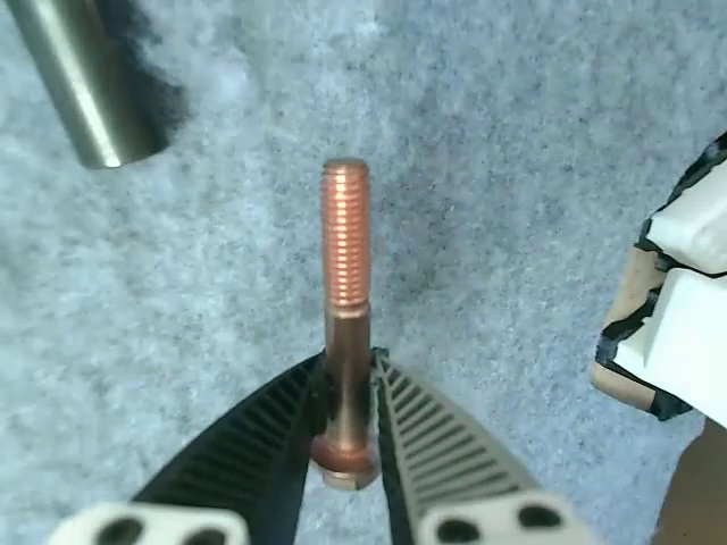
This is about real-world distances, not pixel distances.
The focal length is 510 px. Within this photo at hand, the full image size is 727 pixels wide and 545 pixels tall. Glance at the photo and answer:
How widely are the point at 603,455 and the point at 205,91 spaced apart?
0.741 ft

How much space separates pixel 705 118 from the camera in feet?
0.551

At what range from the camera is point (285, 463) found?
0.298ft

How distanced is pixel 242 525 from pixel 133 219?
0.075 metres

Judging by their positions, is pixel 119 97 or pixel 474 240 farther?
pixel 474 240

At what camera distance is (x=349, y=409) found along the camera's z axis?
121mm

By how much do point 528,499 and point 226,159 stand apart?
0.302ft

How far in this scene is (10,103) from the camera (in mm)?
99

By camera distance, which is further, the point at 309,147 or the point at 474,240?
the point at 474,240

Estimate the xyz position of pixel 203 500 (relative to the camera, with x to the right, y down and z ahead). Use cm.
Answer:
(-2.4, 3.5, 7.9)

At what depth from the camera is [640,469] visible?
0.254 meters

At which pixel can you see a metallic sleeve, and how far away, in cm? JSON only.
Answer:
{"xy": [97, 80], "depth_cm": 9.3}

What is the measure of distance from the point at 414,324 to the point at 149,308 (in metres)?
0.077

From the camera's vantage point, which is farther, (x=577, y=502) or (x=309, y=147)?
(x=577, y=502)

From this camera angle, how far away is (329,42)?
116 mm

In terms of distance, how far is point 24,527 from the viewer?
0.142 m

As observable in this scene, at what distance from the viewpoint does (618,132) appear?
15.7cm

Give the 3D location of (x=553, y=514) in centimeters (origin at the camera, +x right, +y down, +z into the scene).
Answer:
(2.7, 3.4, 7.2)

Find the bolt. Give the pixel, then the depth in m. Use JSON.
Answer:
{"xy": [347, 262], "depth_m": 0.110}
